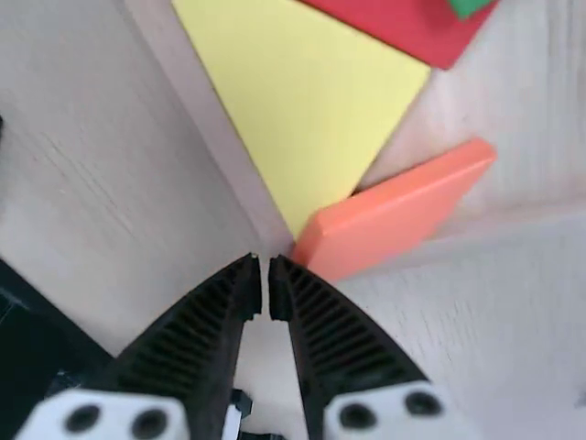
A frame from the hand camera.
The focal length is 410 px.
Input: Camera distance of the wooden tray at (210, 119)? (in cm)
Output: Its depth is about 11.5cm.
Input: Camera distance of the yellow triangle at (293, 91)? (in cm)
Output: Its depth is about 10.4cm.
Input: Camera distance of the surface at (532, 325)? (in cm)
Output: Its depth is about 16.2cm.
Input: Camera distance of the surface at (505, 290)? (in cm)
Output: Its depth is about 15.0cm.
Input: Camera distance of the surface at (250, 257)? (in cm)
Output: Its depth is about 12.8cm.
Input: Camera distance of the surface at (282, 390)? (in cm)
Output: Its depth is about 20.5cm.
